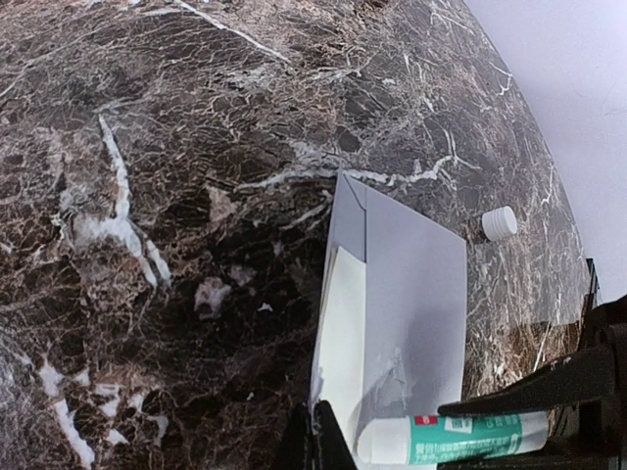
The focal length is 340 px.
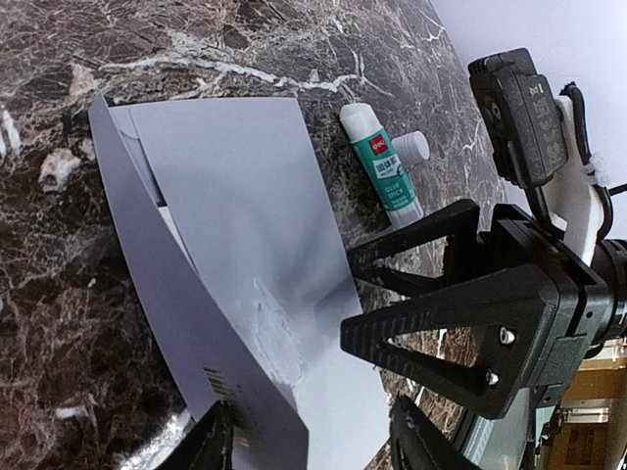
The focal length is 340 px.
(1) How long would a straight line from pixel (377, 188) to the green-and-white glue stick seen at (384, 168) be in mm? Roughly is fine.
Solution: 15 mm
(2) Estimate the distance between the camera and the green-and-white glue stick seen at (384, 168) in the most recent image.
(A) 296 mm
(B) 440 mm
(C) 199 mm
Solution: (C) 199 mm
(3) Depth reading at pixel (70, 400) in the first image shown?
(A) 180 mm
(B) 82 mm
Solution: (B) 82 mm
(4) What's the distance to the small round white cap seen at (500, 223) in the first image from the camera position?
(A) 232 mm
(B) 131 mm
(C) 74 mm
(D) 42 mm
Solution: (A) 232 mm
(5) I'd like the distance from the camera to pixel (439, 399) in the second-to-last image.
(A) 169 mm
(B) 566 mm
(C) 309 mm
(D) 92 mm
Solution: (A) 169 mm
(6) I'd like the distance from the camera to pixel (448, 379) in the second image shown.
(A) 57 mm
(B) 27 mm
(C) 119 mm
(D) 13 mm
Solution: (C) 119 mm
